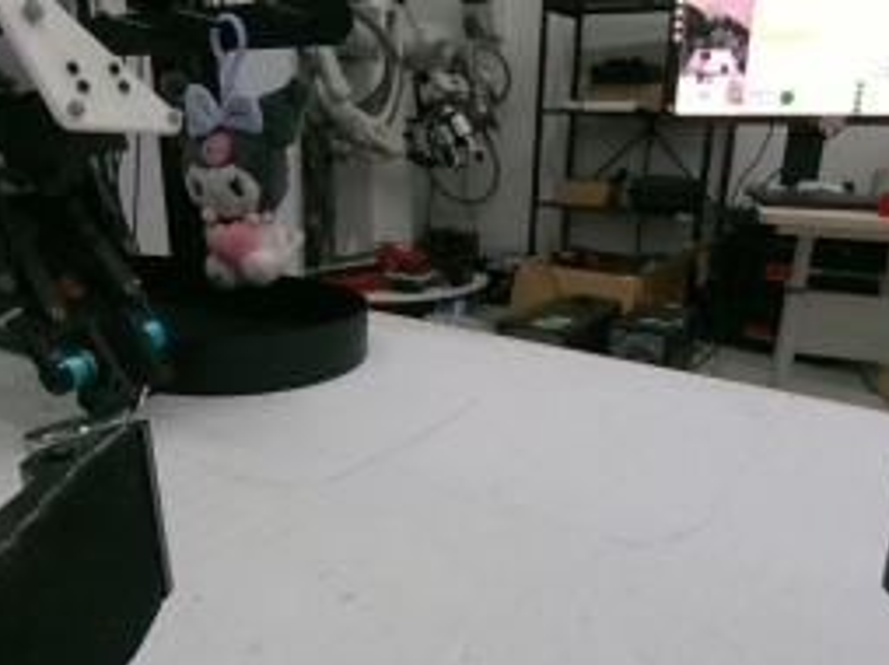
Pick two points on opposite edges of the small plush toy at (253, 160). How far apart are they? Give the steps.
True span: about 12.8 cm
Edges: (230, 54), (279, 273)
Span in the image = sqrt((279 - 230)^2 + (273 - 54)^2) = 224 px
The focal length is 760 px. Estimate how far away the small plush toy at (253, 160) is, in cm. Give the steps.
Distance = focal length * true span / span in the image = 760 * 12.8 / 224 = 43.4 cm
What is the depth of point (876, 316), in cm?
163.7
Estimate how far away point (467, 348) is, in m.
0.476
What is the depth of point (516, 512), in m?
0.277
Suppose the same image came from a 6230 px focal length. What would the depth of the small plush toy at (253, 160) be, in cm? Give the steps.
Distance = focal length * true span / span in the image = 6230 * 12.8 / 224 = 356.0 cm
